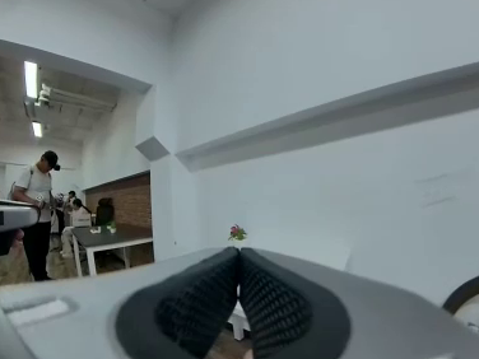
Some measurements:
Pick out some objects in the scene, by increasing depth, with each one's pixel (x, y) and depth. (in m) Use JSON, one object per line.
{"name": "white table", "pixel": [238, 320], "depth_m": 1.160}
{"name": "potted flower plant", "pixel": [236, 233], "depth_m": 1.176}
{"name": "white table", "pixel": [125, 237], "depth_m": 1.761}

